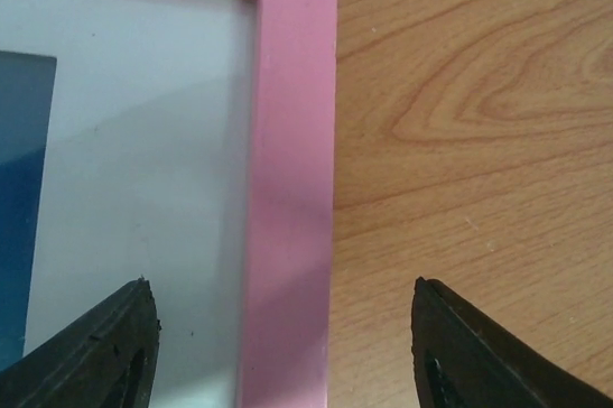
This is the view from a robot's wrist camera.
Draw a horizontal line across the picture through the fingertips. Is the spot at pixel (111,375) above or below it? Below.
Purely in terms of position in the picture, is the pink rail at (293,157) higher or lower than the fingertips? Higher.
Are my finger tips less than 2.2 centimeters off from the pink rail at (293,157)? No.
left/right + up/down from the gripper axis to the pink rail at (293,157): Right 0.2 centimeters, up 2.4 centimeters.
